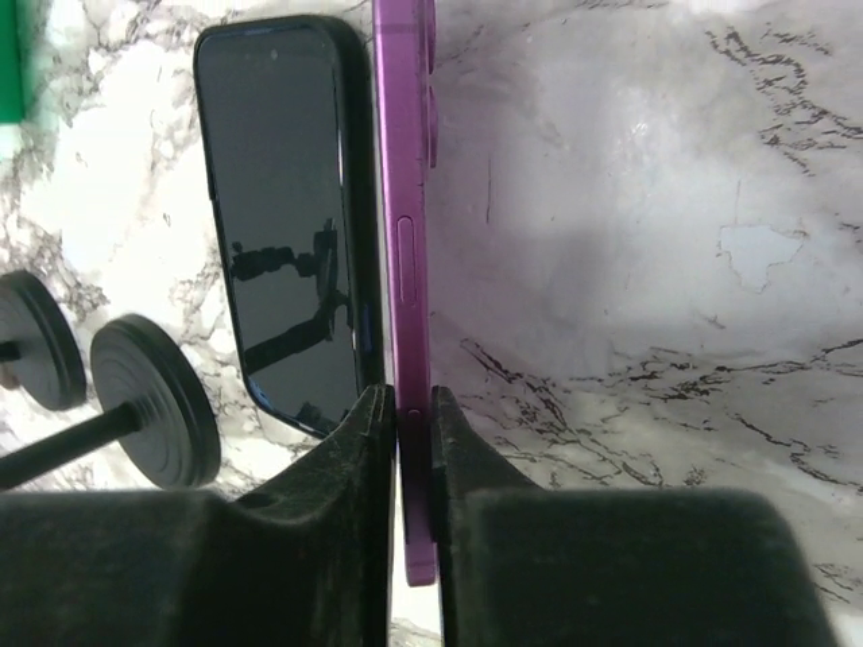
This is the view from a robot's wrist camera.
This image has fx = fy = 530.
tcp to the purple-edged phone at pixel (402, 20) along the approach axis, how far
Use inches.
0.5
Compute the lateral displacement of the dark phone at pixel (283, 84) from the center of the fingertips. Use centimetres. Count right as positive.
-4.2
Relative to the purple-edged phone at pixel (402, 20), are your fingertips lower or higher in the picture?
lower
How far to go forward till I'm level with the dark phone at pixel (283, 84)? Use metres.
0.084
